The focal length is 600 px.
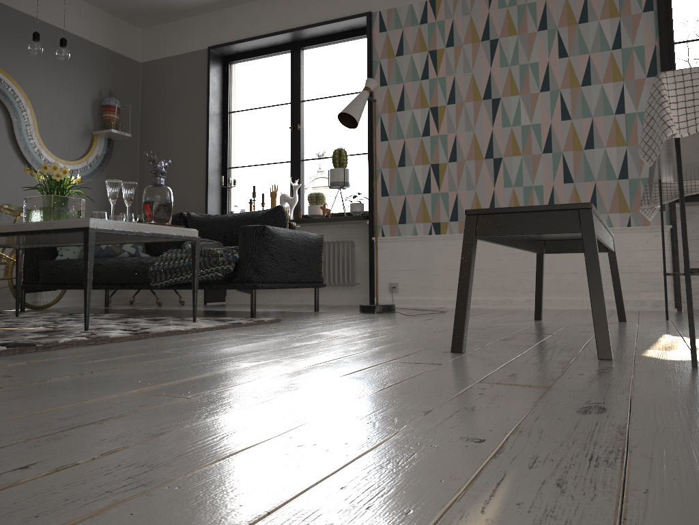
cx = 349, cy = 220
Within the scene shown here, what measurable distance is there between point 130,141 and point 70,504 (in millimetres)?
6275

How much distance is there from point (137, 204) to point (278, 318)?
370 centimetres

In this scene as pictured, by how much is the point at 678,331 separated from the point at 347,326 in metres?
1.51

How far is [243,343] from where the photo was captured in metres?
2.24

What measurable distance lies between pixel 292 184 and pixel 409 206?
1227mm

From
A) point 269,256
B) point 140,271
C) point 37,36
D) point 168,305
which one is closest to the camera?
point 37,36

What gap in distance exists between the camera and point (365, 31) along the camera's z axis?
5.68m

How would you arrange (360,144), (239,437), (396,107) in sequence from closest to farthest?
(239,437) → (396,107) → (360,144)

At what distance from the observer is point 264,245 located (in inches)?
150

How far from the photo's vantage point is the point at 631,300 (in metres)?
4.31

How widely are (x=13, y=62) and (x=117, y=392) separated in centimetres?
501

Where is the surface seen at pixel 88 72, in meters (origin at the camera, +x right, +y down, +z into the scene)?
(-2.59, -1.48, 5.99)

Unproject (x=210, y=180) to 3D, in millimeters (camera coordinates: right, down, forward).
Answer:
(-1398, -412, 6078)

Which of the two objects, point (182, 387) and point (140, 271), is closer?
point (182, 387)

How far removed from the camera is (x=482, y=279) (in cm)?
480

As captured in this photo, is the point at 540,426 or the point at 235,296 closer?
the point at 540,426

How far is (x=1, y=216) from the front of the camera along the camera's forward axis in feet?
16.7

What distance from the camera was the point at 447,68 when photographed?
5.08 m

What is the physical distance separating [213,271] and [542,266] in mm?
1971

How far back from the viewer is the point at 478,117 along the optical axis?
16.2ft

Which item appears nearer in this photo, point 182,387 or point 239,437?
point 239,437

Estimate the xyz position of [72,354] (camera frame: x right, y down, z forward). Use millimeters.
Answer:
(-886, 426, 1932)

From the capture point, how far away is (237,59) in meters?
6.30
